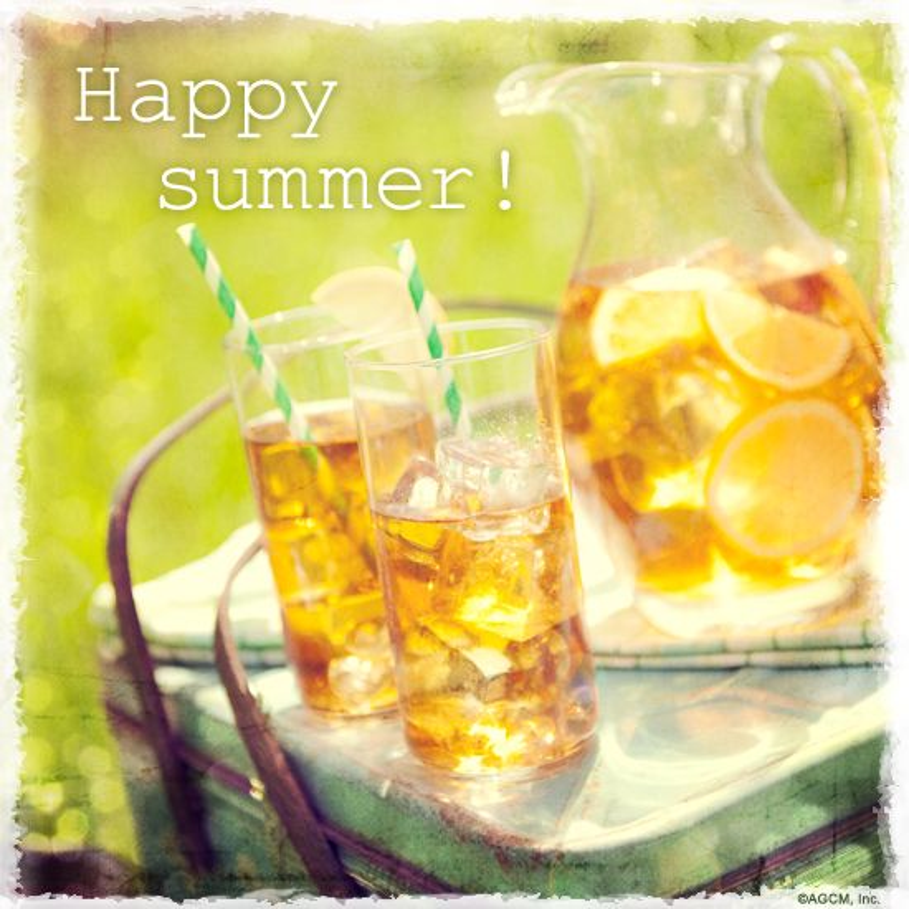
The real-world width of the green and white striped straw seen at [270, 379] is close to 0.6 cm.
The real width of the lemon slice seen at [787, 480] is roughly 6.2 cm.
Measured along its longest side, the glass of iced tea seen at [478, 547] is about 15.3 cm.
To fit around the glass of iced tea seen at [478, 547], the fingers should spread 6.7 cm.
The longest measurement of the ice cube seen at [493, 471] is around 3.9 cm.
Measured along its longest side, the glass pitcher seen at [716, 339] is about 20.9 cm.
